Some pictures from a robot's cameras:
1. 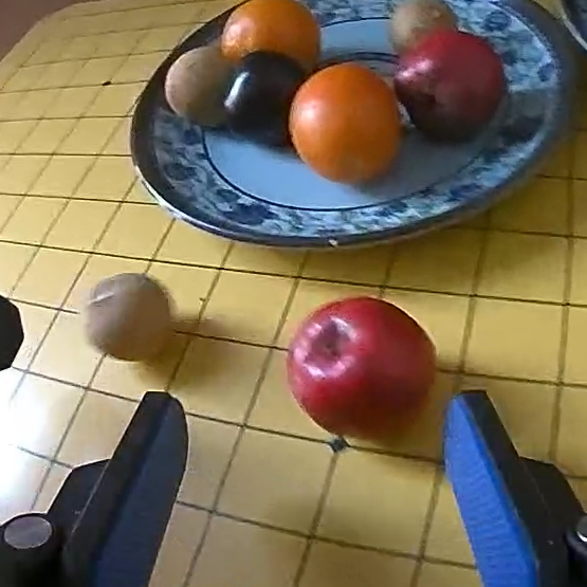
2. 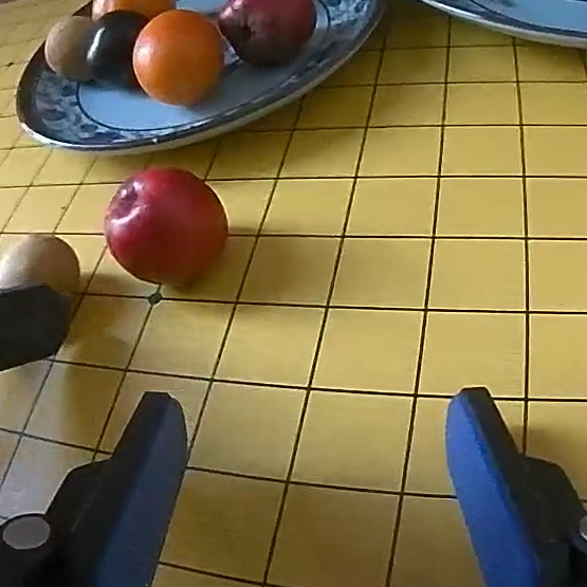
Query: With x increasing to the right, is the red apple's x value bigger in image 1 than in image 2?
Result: yes
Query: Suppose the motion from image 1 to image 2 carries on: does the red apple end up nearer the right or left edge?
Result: left
